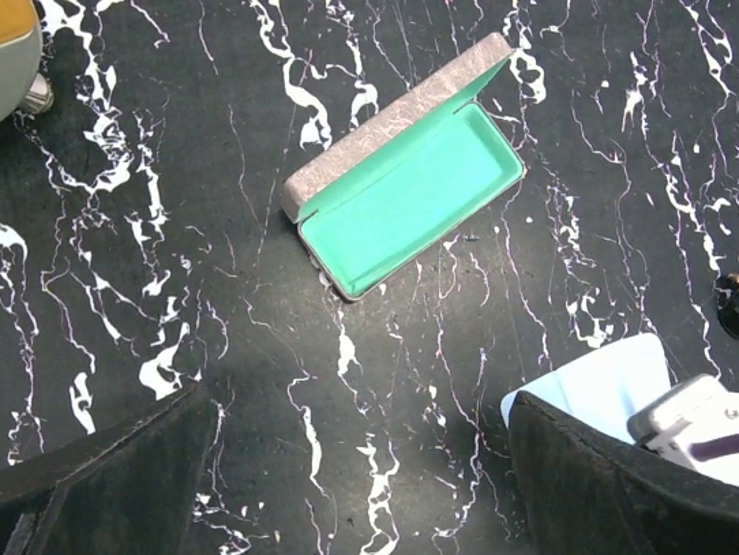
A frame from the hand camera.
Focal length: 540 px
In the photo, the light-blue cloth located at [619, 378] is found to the right of the gripper.
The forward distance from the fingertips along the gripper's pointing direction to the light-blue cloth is 15.4 cm.
